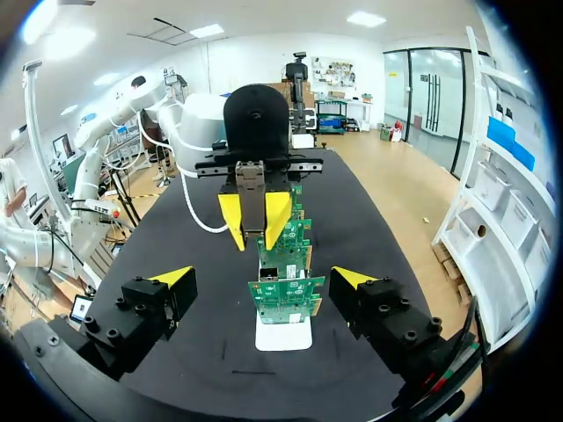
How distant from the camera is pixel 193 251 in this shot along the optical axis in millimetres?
376

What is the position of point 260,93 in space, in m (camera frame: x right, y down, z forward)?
(-0.009, -0.108, 0.156)

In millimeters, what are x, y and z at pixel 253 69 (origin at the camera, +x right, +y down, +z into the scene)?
(-331, -2731, 3010)

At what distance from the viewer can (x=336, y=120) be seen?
3467mm

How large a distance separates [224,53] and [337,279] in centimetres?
423.7

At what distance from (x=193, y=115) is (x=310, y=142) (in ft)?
6.416

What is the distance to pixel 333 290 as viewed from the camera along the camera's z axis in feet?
0.317

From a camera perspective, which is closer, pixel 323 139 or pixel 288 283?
pixel 288 283

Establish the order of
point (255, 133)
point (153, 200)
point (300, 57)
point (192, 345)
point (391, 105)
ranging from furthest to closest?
point (391, 105) → point (153, 200) → point (300, 57) → point (192, 345) → point (255, 133)

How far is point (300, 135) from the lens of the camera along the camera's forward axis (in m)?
2.076

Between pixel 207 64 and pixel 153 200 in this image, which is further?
pixel 207 64

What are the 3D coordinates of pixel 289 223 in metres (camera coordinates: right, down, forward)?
(0.022, 0.020, 0.205)

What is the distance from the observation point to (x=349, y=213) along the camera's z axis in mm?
428

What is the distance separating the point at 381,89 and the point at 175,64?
475.7 centimetres

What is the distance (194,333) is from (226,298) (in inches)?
3.34

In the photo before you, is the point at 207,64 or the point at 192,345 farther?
the point at 207,64

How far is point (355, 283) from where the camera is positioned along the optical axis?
0.079m

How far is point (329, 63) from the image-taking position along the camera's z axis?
2.961 m

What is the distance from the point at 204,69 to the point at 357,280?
429.8 centimetres

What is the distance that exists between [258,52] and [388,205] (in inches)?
141.18

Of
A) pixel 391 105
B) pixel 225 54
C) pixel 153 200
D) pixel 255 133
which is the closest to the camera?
pixel 255 133

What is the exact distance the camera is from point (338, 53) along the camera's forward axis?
9.122 ft

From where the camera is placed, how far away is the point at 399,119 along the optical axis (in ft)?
10.360
